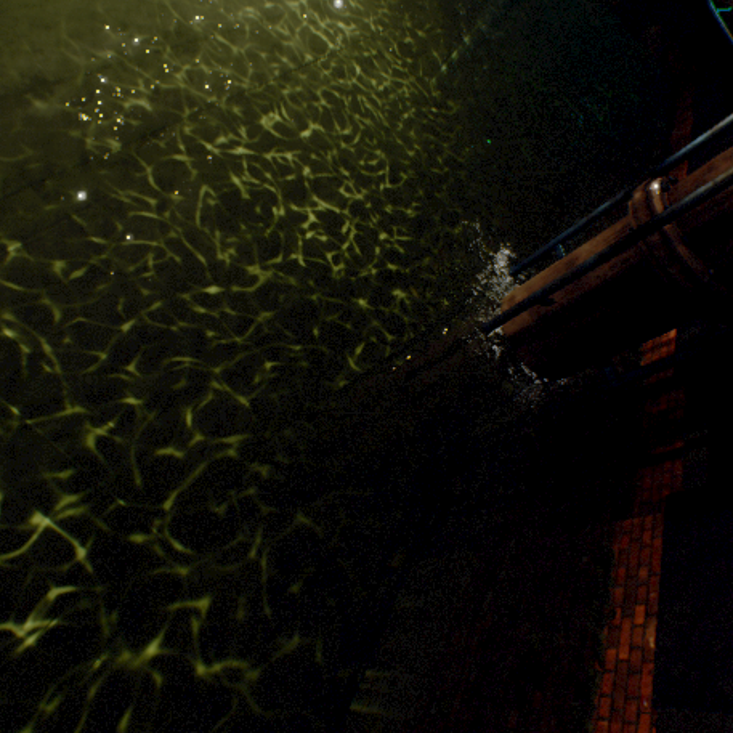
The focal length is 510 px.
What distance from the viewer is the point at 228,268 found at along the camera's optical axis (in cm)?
862

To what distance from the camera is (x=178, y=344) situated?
300 inches

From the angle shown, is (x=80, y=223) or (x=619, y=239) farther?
(x=80, y=223)

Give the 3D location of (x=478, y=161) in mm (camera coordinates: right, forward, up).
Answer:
(3269, 14740, 6063)

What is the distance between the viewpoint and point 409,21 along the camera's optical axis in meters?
15.6

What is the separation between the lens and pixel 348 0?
13850mm

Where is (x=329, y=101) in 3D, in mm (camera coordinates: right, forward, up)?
(-903, 11903, 6408)

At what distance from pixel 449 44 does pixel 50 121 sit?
43.7 feet

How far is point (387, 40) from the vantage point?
48.3 feet

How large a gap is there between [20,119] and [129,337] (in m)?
3.62

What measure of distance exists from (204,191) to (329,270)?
8.68 ft

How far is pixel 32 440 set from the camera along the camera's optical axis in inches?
235

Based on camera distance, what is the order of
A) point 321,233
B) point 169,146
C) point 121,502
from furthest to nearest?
point 321,233, point 169,146, point 121,502

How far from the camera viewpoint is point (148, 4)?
8.93m

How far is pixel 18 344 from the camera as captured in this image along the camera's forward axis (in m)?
6.31

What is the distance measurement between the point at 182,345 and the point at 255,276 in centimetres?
192

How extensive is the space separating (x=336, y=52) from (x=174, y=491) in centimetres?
1169

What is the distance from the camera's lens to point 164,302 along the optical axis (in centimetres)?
775

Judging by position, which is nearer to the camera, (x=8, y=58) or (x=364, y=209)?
(x=8, y=58)

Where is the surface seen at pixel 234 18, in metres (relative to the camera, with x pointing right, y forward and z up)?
(-2.86, 10.51, 7.56)

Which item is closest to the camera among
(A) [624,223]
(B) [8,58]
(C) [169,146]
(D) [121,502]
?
(A) [624,223]

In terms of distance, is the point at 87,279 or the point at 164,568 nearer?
the point at 164,568

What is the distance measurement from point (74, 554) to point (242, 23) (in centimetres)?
1076
